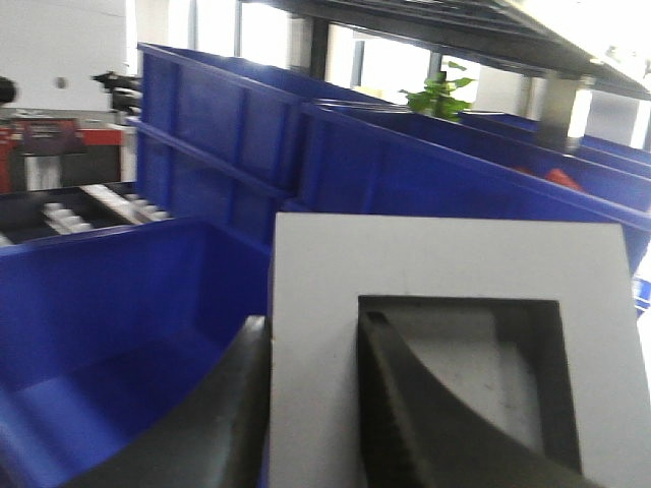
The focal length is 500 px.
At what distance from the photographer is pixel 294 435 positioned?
111mm

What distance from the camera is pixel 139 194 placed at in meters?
1.156

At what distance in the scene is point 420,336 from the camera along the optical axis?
13.1 centimetres

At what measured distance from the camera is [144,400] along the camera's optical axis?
578mm

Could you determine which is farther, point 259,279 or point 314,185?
point 314,185

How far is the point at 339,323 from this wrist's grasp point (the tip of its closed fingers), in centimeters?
0.9

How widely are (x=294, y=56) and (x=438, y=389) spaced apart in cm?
126.6

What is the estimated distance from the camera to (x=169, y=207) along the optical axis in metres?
1.090

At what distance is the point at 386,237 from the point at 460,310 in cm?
2.9

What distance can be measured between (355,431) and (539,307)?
60mm

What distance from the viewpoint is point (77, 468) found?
479 mm

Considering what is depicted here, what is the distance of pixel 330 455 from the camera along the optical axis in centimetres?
11.4

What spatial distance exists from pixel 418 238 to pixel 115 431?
50.7cm

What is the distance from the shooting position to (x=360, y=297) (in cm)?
12.9

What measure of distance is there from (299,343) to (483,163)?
1.716 ft

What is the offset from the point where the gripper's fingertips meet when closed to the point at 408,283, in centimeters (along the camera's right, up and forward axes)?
(2.5, 1.4, 1.0)

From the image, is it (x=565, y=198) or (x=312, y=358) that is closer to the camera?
(x=312, y=358)

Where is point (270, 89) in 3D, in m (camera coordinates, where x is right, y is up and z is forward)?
(-0.070, 0.218, 0.820)

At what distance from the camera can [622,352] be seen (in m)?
0.128

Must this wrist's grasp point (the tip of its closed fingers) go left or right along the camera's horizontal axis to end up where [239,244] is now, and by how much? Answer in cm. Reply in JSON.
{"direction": "left", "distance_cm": 9.4}

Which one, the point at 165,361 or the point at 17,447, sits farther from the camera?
the point at 165,361

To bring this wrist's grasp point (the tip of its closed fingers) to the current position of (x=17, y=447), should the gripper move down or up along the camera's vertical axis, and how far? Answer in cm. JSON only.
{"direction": "down", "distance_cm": 10.3}

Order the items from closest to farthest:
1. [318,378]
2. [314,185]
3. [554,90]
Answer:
1. [318,378]
2. [314,185]
3. [554,90]

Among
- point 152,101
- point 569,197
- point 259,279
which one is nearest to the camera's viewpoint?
point 569,197

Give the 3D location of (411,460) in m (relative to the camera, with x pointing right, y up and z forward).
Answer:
(0.014, -0.033, 0.070)

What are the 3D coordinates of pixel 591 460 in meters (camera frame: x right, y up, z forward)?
(0.066, -0.056, 0.119)

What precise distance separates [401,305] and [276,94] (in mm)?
720
